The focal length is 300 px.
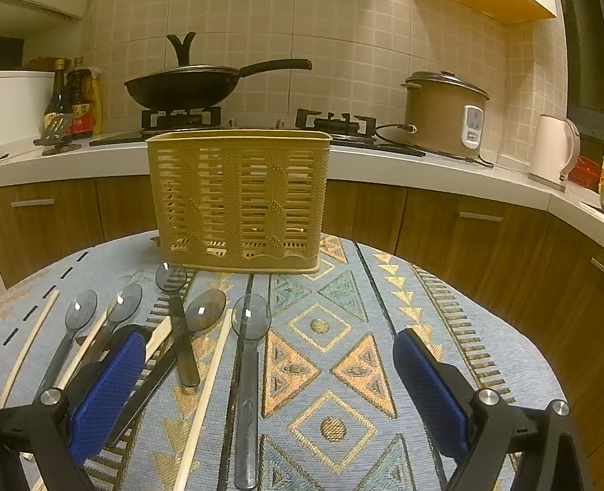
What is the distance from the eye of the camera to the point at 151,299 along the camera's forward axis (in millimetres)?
267

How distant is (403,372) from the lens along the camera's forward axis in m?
0.10

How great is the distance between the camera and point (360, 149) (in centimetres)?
56.4

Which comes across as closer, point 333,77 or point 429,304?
point 429,304

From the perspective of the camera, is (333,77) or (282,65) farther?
(333,77)

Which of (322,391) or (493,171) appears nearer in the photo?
(322,391)

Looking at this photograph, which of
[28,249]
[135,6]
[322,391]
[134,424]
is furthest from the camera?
[135,6]

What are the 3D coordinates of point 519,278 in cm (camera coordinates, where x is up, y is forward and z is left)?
(-8.8, 69.9, -62.7)

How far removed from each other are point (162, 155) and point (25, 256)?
0.58 m

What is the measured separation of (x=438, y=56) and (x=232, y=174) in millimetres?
1140

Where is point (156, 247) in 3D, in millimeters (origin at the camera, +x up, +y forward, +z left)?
(-2, 363, 189)

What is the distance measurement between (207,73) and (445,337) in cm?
67.4

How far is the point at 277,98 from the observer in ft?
3.19

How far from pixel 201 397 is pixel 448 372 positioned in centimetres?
16.4

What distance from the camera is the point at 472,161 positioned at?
0.76 m

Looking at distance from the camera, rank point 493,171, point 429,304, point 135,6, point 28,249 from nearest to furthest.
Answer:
point 429,304 → point 28,249 → point 493,171 → point 135,6

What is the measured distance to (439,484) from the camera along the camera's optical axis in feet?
0.41

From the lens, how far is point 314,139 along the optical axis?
26.6 cm

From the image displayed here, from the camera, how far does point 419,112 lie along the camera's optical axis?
781 mm

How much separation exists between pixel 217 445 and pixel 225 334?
0.338ft

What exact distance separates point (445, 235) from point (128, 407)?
634 mm

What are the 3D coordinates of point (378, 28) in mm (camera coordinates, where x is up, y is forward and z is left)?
(798, 888, -306)

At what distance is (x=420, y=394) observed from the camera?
3.35 inches
